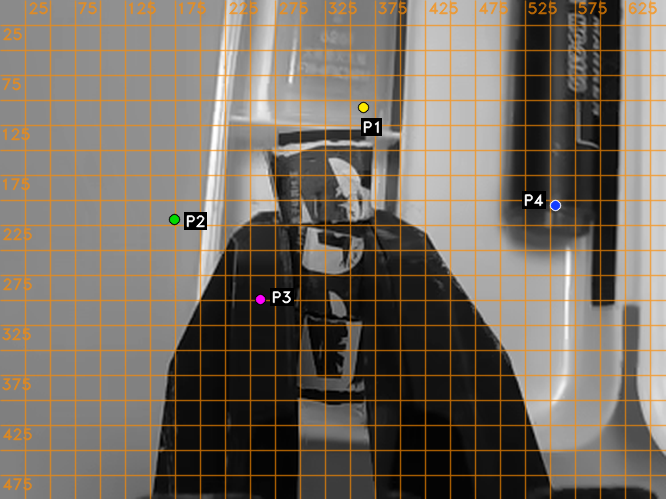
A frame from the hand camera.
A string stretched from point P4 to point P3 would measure 3.0 inches.
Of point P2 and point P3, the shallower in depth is point P3.
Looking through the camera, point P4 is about 5.8 inches away.
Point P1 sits 5.7 inches from the camera.
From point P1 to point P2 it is 1.8 inches.
